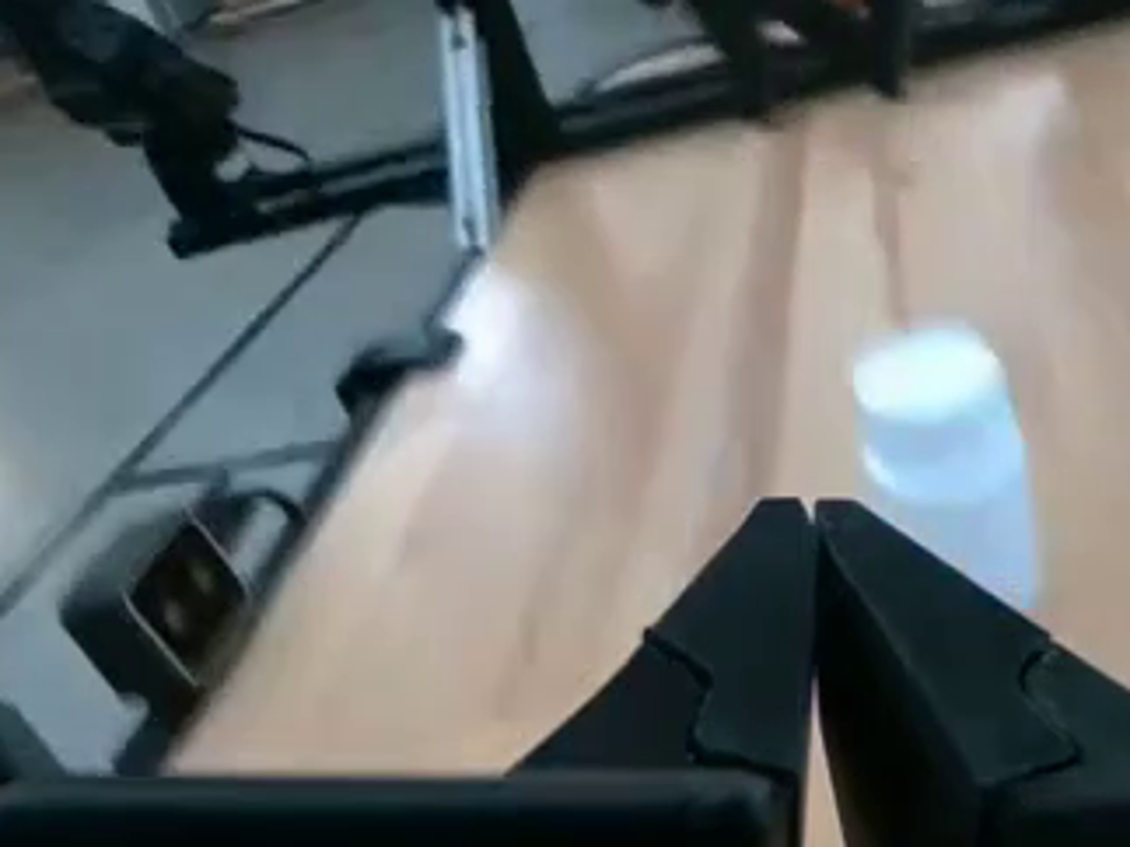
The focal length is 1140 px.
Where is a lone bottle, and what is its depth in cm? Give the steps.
Position in the image: (939, 449)
Endpoints: (866, 478), (1026, 460)
Size in pixels = sqrt((1026 - 866)^2 + (478 - 460)^2) = 161 px
Physical size: about 3.9 cm
Distance = focal length * physical size / size in pixels = 1140 * 3.9 / 161 = 27.6 cm
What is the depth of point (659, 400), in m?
0.435
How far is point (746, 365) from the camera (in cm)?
43.8
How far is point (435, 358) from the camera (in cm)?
51.8
